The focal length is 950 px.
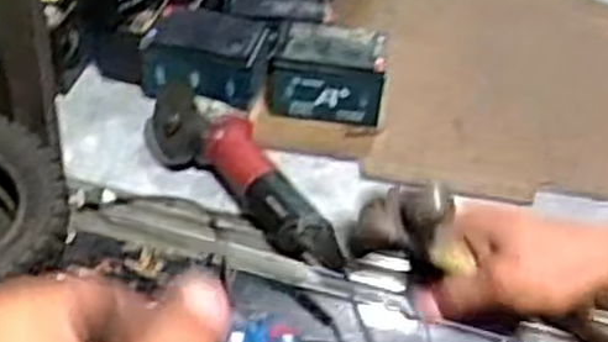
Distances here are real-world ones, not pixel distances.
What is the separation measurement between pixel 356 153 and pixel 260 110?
0.478 ft

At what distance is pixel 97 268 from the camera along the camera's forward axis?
106.6cm

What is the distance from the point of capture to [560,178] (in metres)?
1.249

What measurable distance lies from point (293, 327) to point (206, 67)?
1.323 feet

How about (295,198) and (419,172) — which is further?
(419,172)

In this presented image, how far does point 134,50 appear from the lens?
130.6 centimetres

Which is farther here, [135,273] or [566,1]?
[566,1]

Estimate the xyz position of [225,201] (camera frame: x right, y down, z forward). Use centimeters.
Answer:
(-9.6, 3.8, 117.0)

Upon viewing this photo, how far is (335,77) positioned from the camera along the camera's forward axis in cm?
125.8

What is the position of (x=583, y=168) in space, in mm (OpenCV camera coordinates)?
(379, -3, 1276)

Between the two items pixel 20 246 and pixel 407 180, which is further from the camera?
pixel 407 180

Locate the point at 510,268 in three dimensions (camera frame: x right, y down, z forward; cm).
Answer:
(12.9, 6.1, 59.2)

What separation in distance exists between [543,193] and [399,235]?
0.697 metres

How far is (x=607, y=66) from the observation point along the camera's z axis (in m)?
1.475

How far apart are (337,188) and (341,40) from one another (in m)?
0.208

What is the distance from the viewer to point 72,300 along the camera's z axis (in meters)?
0.298

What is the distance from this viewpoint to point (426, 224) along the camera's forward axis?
579mm

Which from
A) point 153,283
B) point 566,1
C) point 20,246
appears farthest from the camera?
point 566,1

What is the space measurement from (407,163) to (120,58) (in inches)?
16.49

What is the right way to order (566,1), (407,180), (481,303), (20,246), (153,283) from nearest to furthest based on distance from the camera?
(481,303)
(20,246)
(153,283)
(407,180)
(566,1)

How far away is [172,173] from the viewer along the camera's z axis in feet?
3.927

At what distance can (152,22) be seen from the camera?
4.250ft

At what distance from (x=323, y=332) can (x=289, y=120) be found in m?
0.373
